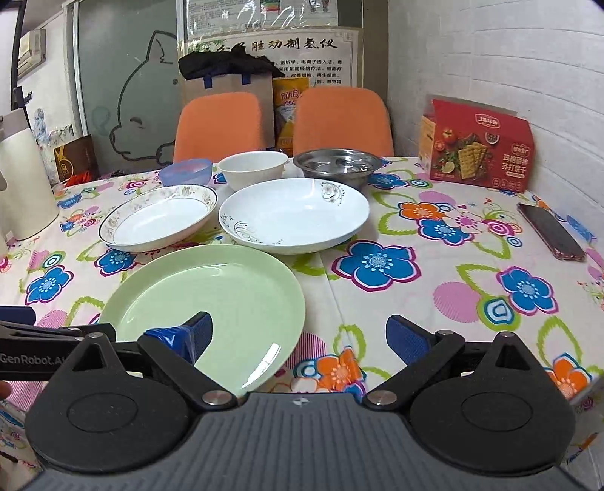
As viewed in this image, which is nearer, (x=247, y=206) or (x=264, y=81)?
(x=247, y=206)

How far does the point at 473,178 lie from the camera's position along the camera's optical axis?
47.3cm

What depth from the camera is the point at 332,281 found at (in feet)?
0.888

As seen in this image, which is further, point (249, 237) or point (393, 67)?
point (393, 67)

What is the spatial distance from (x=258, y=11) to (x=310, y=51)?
36.3 centimetres

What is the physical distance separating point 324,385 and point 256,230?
0.224 metres

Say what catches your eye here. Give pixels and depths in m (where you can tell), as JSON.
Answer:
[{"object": "white bowl", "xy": [253, 168]}, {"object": "gold-rimmed white plate", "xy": [158, 217], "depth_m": 0.391}, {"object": "blue bowl", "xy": [185, 172]}, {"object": "green plate", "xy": [211, 302], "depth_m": 0.250}, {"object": "steel bowl", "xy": [335, 164], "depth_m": 0.485}, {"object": "red cracker box", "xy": [479, 145], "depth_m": 0.436}]

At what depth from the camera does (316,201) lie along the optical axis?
400 millimetres

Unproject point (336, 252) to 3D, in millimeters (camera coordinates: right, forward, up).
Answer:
(38, 310, -6)

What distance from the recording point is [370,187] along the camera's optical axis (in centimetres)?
46.3

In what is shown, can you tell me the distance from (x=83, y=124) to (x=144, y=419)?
6.911 ft

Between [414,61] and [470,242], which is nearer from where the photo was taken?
[470,242]

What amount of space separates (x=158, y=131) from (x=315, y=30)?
1070mm

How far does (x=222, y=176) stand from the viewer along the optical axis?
527 millimetres

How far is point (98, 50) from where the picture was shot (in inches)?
42.17

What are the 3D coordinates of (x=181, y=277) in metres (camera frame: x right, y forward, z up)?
(-0.127, 0.279, -0.031)

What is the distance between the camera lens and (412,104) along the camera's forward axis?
1.038 meters

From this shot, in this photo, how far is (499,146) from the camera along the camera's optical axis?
42.4 centimetres
